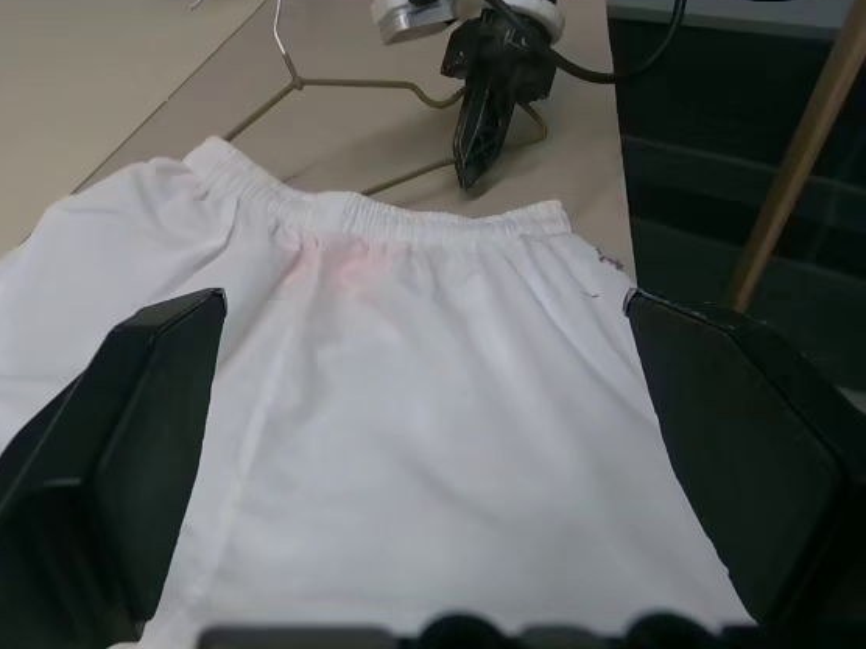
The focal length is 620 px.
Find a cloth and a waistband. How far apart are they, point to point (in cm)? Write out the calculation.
Cloth: pixel (435, 439), depth ~ 27.4 cm
Waistband: pixel (228, 175), depth ~ 40.6 cm
Gap in the image plane ~ 18.5 cm
Depth gap = 40.6 - 27.4 = 13.2 cm
Total distance = sqrt(gap in the image plane**2 + depth gap**2) = sqrt(18.5**2 + 13.2**2) = 22.7 cm
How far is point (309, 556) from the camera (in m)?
0.244
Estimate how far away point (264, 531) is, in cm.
25.2
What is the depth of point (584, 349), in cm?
29.4
